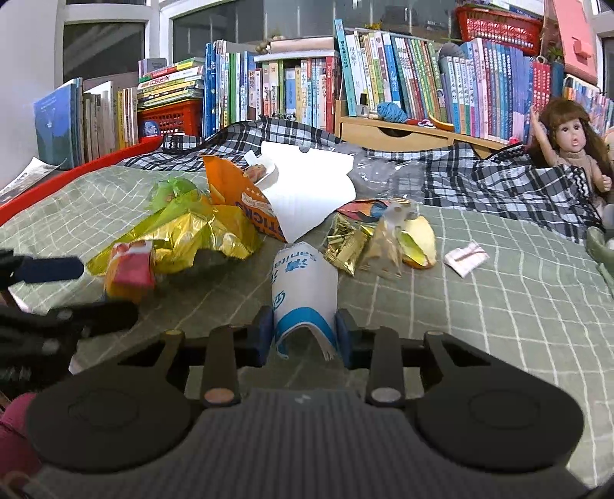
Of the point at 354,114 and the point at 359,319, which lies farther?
the point at 354,114

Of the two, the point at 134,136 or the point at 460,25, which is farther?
the point at 134,136

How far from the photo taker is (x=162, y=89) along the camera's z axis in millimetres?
650

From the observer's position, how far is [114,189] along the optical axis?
1.323 feet

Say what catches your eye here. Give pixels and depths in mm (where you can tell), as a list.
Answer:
- small white wrapper (466, 257): 238 mm
- doll (572, 146)
- white-and-blue packet (303, 284): 138 mm

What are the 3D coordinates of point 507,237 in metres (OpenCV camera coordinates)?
(0.238, -0.010, 0.273)

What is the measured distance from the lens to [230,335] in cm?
8.5

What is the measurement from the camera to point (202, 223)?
200 mm

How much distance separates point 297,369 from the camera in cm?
15.6

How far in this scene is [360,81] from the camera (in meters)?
0.571

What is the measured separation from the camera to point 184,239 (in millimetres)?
189

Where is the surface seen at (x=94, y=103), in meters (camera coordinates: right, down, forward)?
(-0.541, -0.368, 0.521)

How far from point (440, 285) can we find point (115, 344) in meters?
0.258

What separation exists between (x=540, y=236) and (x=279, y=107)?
0.619 meters

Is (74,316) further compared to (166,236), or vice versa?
(166,236)

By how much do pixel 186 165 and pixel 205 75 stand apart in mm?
288

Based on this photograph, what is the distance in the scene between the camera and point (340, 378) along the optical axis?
15.0 centimetres

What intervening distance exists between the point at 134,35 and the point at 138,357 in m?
1.203
